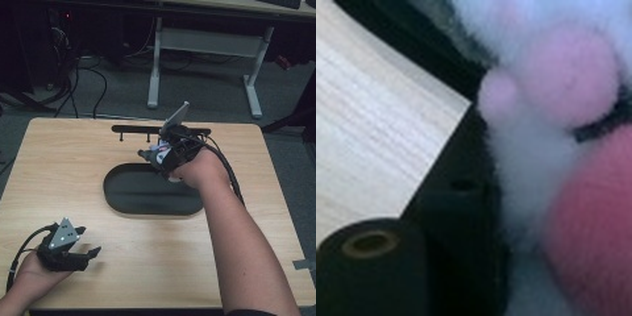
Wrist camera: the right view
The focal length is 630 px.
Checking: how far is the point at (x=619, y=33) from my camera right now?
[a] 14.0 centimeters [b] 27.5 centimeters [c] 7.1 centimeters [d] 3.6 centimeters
[c]
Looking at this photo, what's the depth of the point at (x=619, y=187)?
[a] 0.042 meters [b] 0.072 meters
[b]
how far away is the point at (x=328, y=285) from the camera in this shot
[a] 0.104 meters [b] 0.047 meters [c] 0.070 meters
[c]
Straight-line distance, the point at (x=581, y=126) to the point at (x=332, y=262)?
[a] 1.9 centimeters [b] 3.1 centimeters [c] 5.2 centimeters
[b]
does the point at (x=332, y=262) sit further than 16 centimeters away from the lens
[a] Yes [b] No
[b]
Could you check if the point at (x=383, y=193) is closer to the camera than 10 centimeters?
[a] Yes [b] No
[b]
